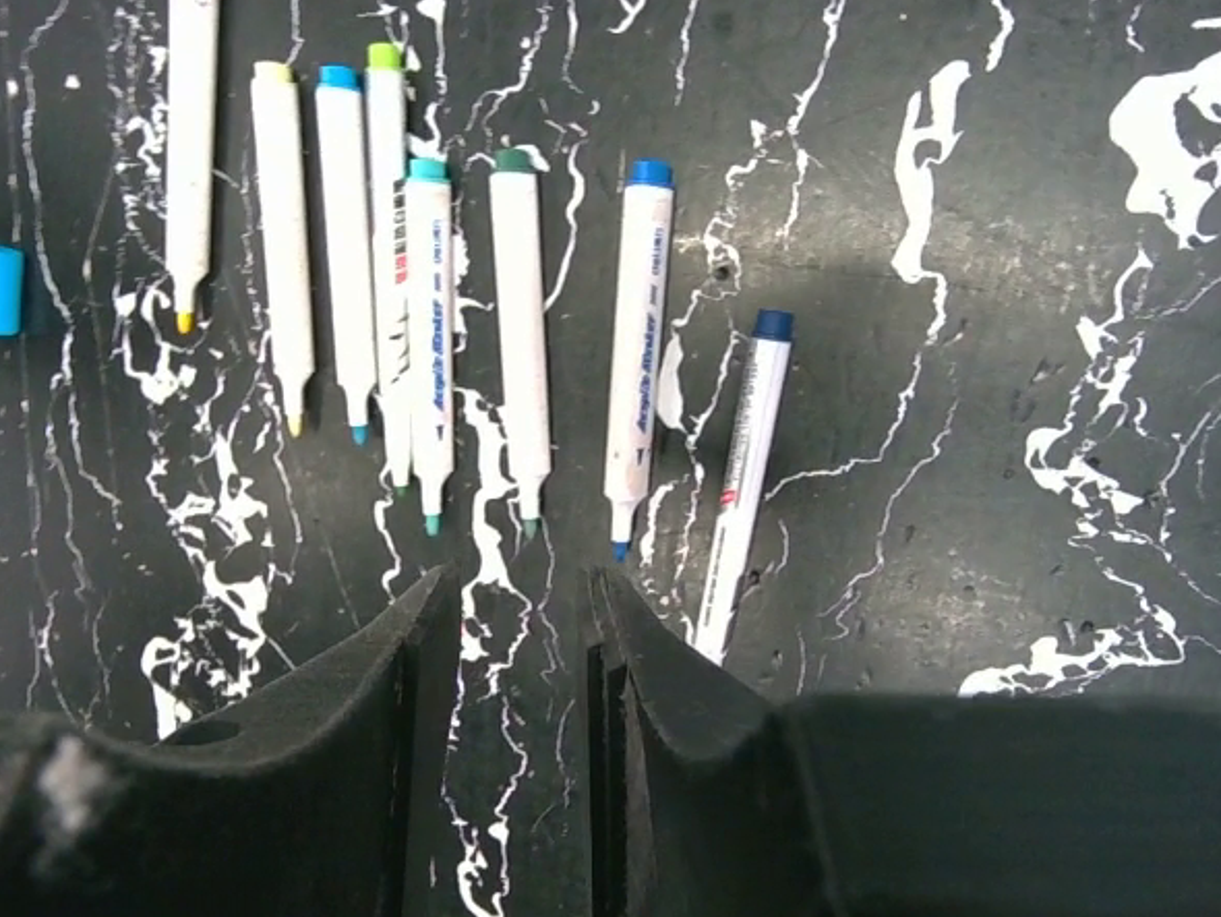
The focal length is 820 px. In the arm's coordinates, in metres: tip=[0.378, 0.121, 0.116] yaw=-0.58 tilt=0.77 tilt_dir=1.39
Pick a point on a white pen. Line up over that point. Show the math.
White pen: at (276, 106)
Going straight down, the gripper lands at: (632, 492)
Gap right in the image ≈ -0.112 m
Gap up in the image ≈ 0.111 m
Image right, in the arm's axes = (cos(yaw), sin(yaw)) = (cos(-0.58), sin(-0.58)) = (0.836, -0.548)
Image up, in the arm's axes = (-sin(yaw), cos(yaw)) = (0.548, 0.836)
Move = gap right * image right + gap up * image up = -0.112 * (0.836, -0.548) + 0.111 * (0.548, 0.836) = (-0.033, 0.154) m
Goal = tip + move = (0.378, 0.121) + (-0.033, 0.154) = (0.345, 0.275) m
Distance to move = sqrt((-0.033)^2 + 0.154^2) = 0.157 m
Lined up before moving (within 0.02 m)? 0.157 >= 0.02, so no
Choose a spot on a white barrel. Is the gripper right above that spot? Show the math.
White barrel: at (648, 195)
Going straight down, the gripper lands at: (632, 492)
Gap right in the image ≈ 0.002 m
Gap up in the image ≈ 0.080 m
Image right, in the arm's axes = (cos(yaw), sin(yaw)) = (cos(-0.58), sin(-0.58)) = (0.836, -0.548)
Image up, in the arm's axes = (-sin(yaw), cos(yaw)) = (0.548, 0.836)
Move = gap right * image right + gap up * image up = 0.002 * (0.836, -0.548) + 0.080 * (0.548, 0.836) = (0.046, 0.066) m
Goal = tip + move = (0.378, 0.121) + (0.046, 0.066) = (0.424, 0.187) m
Distance to move = sqrt(0.046^2 + 0.066^2) = 0.080 m
Lined up (within 0.02 m)? 0.080 >= 0.02, so no
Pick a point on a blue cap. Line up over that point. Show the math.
Blue cap: at (1, 261)
Going straight down, the gripper lands at: (632, 492)
Gap right in the image ≈ -0.231 m
Gap up in the image ≈ 0.068 m
Image right, in the arm's axes = (cos(yaw), sin(yaw)) = (cos(-0.58), sin(-0.58)) = (0.836, -0.548)
Image up, in the arm's axes = (-sin(yaw), cos(yaw)) = (0.548, 0.836)
Move = gap right * image right + gap up * image up = -0.231 * (0.836, -0.548) + 0.068 * (0.548, 0.836) = (-0.156, 0.183) m
Goal = tip + move = (0.378, 0.121) + (-0.156, 0.183) = (0.222, 0.304) m
Distance to move = sqrt((-0.156)^2 + 0.183^2) = 0.240 m
Lined up before moving (within 0.02 m)? 0.240 >= 0.02, so no
